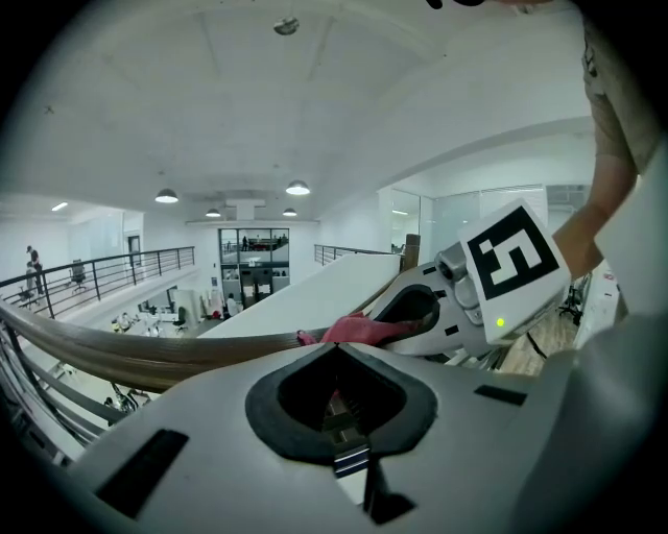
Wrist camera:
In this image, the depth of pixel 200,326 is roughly 604 cm.
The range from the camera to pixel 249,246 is 734 cm.
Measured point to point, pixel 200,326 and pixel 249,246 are 474 cm apart.
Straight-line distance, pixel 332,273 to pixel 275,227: 677 cm.
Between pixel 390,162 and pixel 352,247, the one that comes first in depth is pixel 390,162.
